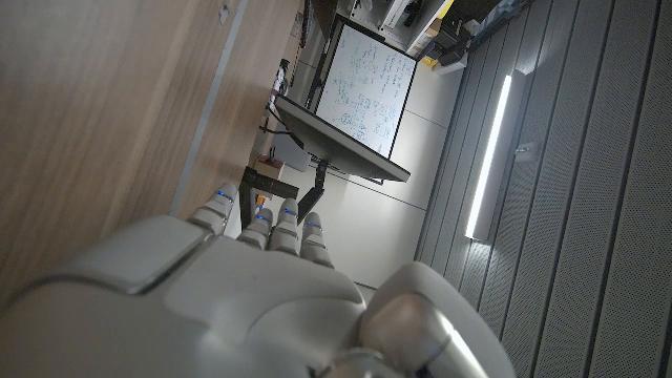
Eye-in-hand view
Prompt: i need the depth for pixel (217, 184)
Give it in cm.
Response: 34.8 centimetres

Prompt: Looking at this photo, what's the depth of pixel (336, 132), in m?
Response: 0.556 metres

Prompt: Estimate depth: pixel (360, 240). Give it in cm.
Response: 231.6 centimetres

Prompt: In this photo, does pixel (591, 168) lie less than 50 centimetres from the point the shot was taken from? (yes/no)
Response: no

